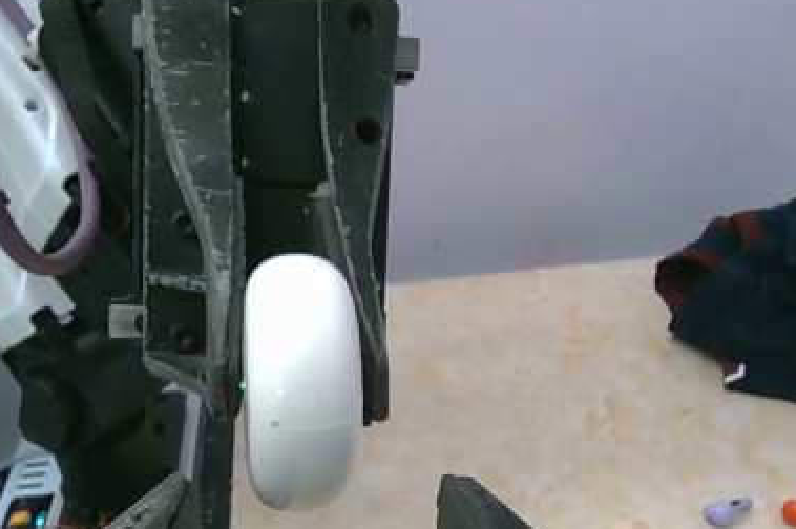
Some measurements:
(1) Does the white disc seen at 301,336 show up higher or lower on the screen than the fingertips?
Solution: higher
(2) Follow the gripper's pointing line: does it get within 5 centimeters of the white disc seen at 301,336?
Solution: yes
